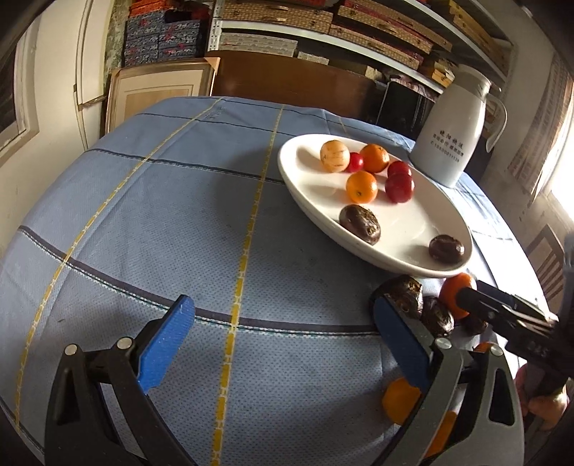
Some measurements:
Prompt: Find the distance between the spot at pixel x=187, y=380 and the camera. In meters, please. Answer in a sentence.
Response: Along the camera's viewing axis, the spot at pixel x=187, y=380 is 0.097 m out.

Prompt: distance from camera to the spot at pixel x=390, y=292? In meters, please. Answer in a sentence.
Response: Measured from the camera, the spot at pixel x=390, y=292 is 0.142 m away.

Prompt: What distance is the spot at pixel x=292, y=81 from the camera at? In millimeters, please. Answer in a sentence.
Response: The z-distance from the camera to the spot at pixel x=292, y=81 is 916 mm.

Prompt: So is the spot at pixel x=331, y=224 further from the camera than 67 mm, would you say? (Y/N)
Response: Y.

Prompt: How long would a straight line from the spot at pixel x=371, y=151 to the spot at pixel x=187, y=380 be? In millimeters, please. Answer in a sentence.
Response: The real-world distance between the spot at pixel x=371, y=151 and the spot at pixel x=187, y=380 is approximately 330 mm.

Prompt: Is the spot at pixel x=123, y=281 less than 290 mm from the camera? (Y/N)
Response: Y.

